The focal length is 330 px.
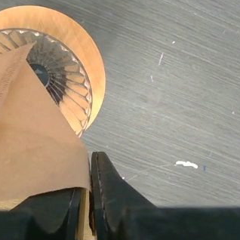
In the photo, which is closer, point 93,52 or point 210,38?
point 93,52

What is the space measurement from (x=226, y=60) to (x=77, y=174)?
0.358m

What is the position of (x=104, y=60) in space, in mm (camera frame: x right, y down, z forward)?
(-20, -74, 405)

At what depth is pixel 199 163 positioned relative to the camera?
18.22 inches

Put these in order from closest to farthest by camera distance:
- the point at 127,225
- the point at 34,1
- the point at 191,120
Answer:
the point at 127,225 < the point at 34,1 < the point at 191,120

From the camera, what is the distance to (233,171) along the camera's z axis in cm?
47.2

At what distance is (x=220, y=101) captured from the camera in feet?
1.435

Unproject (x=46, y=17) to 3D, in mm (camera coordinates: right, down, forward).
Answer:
(-57, -79, 248)

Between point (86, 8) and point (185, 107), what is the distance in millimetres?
178

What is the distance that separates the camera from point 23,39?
0.680 feet

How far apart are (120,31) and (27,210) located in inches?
13.58

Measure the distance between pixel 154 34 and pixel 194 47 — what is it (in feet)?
0.175

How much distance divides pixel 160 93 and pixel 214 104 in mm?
74

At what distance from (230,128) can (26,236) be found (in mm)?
441

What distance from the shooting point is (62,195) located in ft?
0.297

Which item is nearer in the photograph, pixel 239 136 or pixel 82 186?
pixel 82 186

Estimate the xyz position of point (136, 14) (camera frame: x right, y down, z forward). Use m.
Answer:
(0.019, -0.126, 0.392)

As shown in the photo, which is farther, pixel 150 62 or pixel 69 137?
pixel 150 62

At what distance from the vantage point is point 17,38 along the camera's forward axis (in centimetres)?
20.6

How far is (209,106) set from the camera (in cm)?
43.8

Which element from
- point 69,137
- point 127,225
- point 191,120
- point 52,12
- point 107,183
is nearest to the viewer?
point 127,225

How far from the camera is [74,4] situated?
380 mm

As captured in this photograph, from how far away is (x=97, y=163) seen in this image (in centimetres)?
11.9
